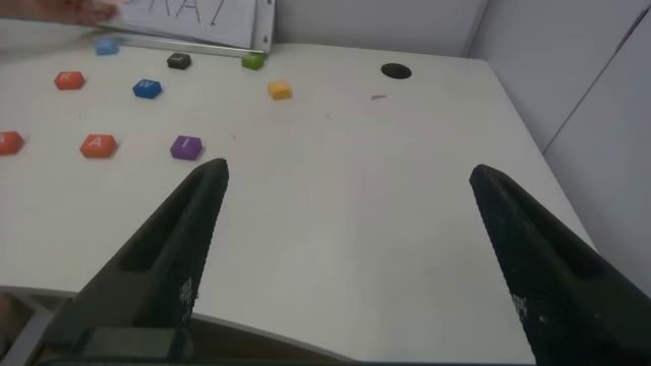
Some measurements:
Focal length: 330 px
the depth at point column 26, row 233?
A. 8.2 in
B. 13.3 in
-> B
Is it the case that point column 338, row 249 is closer to the camera than point column 550, row 171?
A. No
B. Yes
-> B
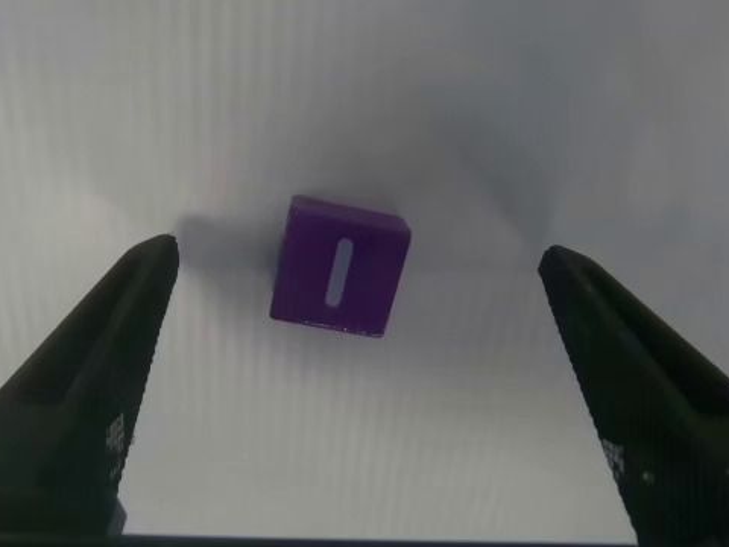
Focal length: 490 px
the depth at point column 579, row 309?
A. 4.3 in
B. 1.4 in
C. 0.8 in
D. 2.5 in
-> A
Is it the case that point column 495, row 254 is closer to the camera than point column 571, row 423?
A. No
B. Yes
-> B
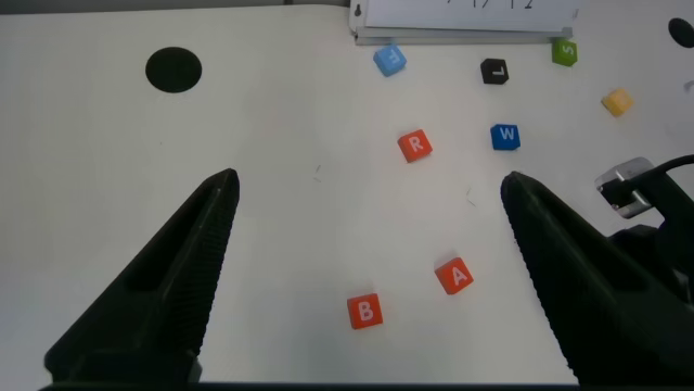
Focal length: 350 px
the depth at point column 660, row 52?
A. 7.7 in
B. 10.9 in
C. 22.2 in
D. 15.6 in
-> C
Is it the case that point column 388, row 149 is closer to the camera than point column 58, row 240?
A. No
B. Yes
-> A
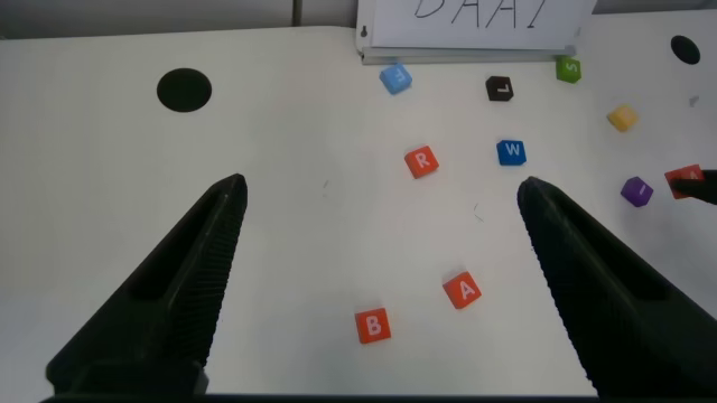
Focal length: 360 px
the depth at point column 481, row 374?
A. 59.5 in
B. 23.7 in
C. 15.0 in
D. 37.6 in
-> C
Is it the case that point column 341, row 57 is closer to the camera than point column 491, row 381?
A. No
B. Yes
-> A
